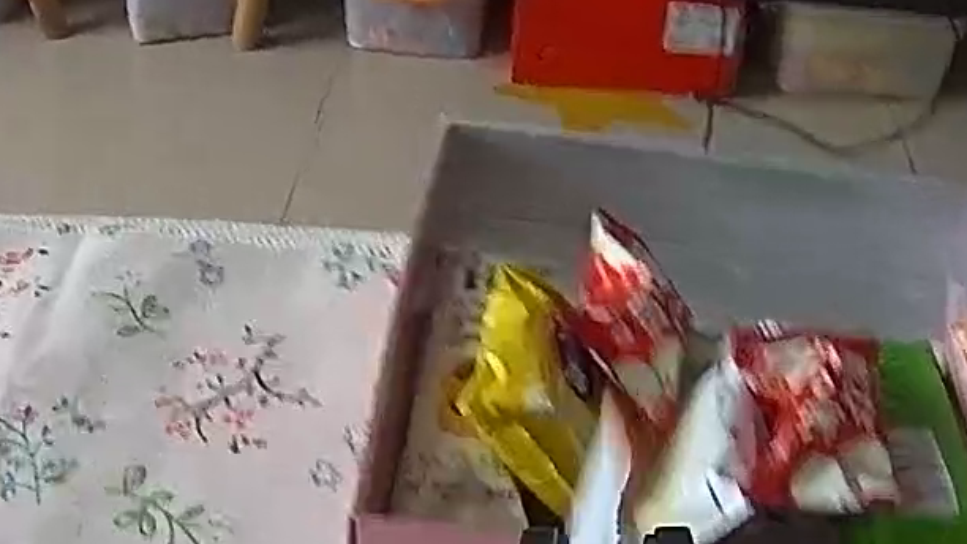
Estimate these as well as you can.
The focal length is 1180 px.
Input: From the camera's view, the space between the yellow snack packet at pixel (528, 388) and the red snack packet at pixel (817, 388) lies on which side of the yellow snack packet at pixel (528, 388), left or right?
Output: Right.
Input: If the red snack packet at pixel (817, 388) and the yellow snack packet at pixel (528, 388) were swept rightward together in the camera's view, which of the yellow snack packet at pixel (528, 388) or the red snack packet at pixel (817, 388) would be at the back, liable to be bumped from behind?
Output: The yellow snack packet.
